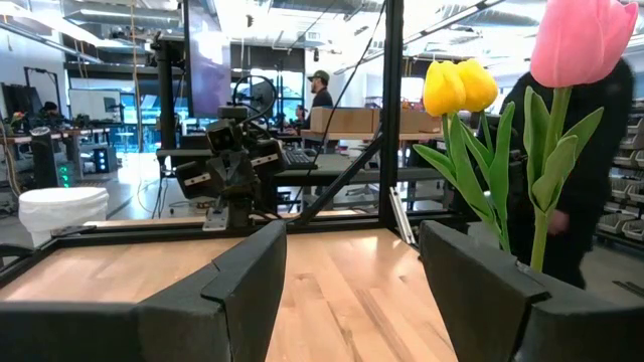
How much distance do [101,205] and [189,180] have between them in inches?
80.38

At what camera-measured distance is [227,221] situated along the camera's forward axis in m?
0.784

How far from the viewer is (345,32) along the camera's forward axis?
5187 mm

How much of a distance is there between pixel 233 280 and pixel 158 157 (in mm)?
1326

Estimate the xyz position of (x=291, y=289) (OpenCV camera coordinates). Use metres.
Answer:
(-0.055, 0.173, 0.538)

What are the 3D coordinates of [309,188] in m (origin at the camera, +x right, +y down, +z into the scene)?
(-0.063, 0.018, 1.346)

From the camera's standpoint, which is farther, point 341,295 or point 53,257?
point 53,257

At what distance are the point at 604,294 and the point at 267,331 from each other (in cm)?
293.0

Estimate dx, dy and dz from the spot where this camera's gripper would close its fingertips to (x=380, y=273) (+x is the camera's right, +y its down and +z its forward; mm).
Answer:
(93, 145, 492)

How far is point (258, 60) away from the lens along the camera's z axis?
17.393 feet

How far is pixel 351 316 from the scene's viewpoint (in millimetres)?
466

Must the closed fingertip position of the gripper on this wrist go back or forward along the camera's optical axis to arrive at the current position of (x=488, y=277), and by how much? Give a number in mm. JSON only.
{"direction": "back", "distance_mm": 40}

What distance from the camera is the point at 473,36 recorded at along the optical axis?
5.204 metres

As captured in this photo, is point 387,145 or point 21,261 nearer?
point 21,261

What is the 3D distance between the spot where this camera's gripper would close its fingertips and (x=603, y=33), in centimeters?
16.2

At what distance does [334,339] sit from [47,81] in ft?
21.429

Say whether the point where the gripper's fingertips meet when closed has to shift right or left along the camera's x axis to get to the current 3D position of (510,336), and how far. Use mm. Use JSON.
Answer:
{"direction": "right", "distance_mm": 26}

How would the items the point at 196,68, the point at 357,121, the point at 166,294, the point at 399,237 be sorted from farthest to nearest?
the point at 357,121, the point at 196,68, the point at 399,237, the point at 166,294

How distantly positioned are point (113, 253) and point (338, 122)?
2081 mm

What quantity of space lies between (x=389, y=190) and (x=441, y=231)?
0.742 m

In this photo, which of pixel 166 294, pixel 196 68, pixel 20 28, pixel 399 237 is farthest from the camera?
pixel 20 28

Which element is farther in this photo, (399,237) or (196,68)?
(196,68)

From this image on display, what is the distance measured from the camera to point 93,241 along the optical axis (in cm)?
69.3

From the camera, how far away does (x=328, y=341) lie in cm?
41.4

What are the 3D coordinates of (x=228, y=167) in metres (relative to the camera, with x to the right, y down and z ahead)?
(-0.168, -0.030, 0.573)

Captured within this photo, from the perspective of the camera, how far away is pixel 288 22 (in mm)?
5057

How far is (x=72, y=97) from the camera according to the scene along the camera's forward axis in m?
5.178
